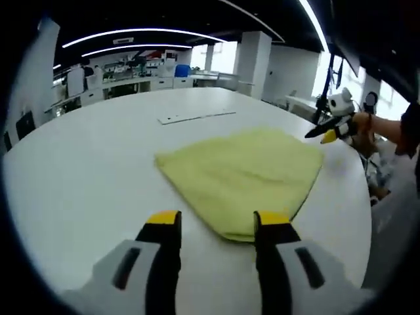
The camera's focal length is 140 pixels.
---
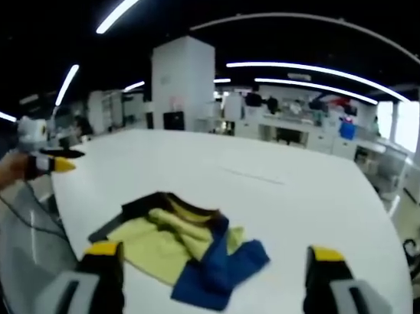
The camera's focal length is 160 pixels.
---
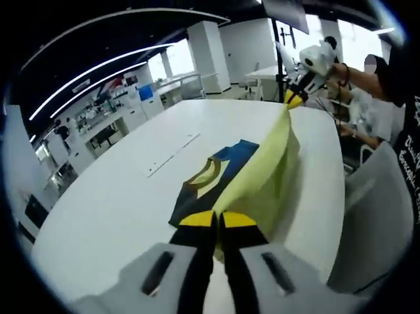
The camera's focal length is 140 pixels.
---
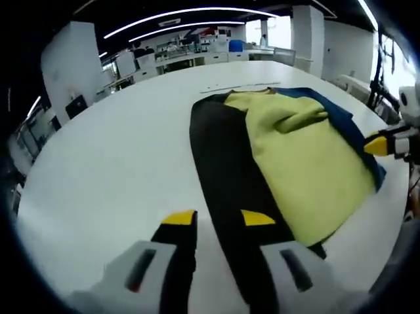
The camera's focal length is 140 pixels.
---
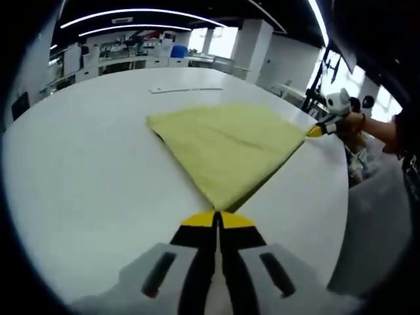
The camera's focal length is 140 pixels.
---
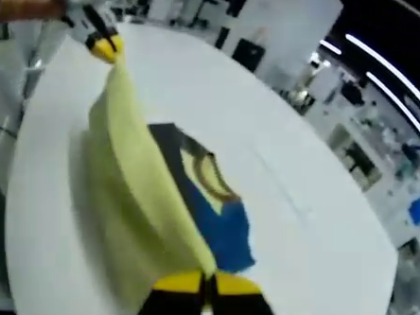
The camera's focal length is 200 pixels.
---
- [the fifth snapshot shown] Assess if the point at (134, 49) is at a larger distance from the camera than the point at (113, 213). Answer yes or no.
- yes
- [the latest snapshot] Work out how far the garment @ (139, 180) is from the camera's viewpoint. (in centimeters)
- 14.6 cm, roughly.
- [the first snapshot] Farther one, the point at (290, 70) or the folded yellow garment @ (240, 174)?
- The point at (290, 70) sits farther back.
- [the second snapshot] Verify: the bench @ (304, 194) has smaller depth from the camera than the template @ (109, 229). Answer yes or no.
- no
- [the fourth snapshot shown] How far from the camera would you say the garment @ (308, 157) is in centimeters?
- 16.8 cm from the camera.
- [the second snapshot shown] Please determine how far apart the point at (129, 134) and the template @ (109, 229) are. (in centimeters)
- Close to 141.4 cm.
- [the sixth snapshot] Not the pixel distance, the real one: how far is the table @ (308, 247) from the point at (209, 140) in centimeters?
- Around 34.7 cm, point to point.
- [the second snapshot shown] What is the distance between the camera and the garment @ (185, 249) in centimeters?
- 26.7 cm, roughly.
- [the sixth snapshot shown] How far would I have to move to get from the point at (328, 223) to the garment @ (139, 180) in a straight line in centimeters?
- Around 52.9 cm, point to point.
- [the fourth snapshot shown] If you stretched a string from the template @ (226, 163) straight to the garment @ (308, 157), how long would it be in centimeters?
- 12.2 cm or so.
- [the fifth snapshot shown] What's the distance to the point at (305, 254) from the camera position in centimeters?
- 10.7 cm, roughly.
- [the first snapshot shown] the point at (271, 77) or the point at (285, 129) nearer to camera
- Pretty sure it's the point at (285, 129).
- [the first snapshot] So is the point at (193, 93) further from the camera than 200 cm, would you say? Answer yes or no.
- no
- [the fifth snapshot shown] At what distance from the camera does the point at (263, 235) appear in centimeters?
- About 12.6 cm from the camera.
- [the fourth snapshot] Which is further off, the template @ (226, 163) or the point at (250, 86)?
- Farther: the point at (250, 86)
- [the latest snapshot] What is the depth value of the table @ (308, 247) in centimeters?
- Depth: 37.1 cm.
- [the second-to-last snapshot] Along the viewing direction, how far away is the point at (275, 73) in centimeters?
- Looks like 411.3 cm.
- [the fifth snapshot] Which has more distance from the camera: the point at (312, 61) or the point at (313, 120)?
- The point at (312, 61) is further.
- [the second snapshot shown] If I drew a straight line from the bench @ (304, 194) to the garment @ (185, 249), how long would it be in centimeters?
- Estimated: 39.7 cm.
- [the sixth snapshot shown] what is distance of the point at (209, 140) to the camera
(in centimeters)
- Roughly 48.9 cm.
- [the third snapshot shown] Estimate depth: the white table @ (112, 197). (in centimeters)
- Estimated at 39.2 cm.
